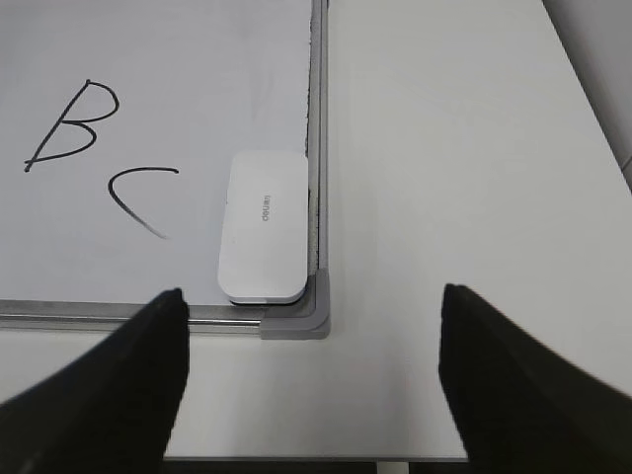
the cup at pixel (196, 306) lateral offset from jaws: Not in frame
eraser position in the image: (265, 225)
